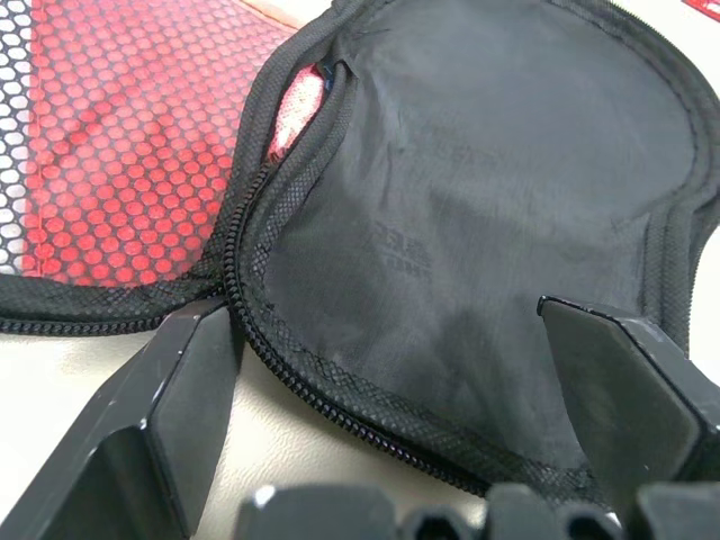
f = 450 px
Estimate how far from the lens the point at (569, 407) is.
8.9 centimeters.
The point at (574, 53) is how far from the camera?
20.2 centimeters.
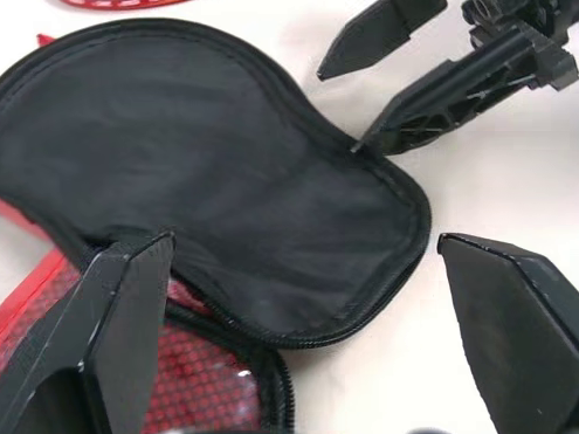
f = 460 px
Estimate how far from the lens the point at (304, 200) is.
21.7 centimeters.
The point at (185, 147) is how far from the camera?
23.4 centimeters.
